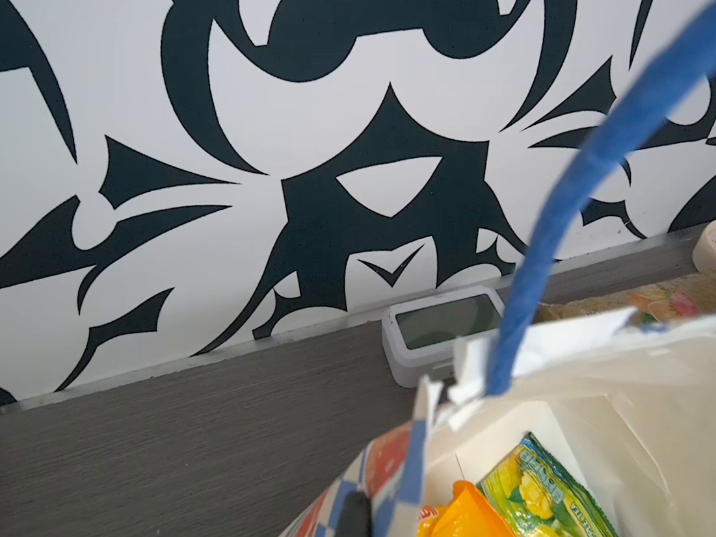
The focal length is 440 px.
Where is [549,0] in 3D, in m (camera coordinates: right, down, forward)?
(0.187, -0.244, 0.422)

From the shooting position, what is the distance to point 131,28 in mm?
335

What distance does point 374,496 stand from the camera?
88 mm

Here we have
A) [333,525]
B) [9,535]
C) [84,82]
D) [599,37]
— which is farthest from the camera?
[599,37]

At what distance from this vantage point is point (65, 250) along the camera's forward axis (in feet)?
1.379

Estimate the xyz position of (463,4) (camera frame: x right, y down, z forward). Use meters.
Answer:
(0.097, -0.226, 0.399)

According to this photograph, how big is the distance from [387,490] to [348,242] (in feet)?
1.423

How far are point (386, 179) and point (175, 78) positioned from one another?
8.82 inches

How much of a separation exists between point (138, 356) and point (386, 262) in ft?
1.031

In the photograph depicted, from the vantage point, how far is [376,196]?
1.610 ft

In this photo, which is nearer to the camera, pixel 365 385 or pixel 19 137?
pixel 19 137

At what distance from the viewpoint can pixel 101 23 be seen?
32.8 centimetres

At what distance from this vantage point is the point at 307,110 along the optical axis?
1.357 feet

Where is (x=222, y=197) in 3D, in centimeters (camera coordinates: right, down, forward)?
(-13.4, -6.6, 43.9)

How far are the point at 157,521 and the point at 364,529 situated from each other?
0.379 m

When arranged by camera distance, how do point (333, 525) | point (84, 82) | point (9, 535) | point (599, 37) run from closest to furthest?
point (333, 525)
point (84, 82)
point (9, 535)
point (599, 37)

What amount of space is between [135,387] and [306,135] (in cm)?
31.2

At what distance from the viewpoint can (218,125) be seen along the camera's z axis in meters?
0.396

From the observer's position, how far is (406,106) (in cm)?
44.0

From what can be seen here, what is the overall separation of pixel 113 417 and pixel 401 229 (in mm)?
366

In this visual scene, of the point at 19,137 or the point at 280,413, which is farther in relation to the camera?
the point at 280,413

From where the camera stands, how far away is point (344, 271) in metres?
0.538

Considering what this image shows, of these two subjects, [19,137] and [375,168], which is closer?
[19,137]
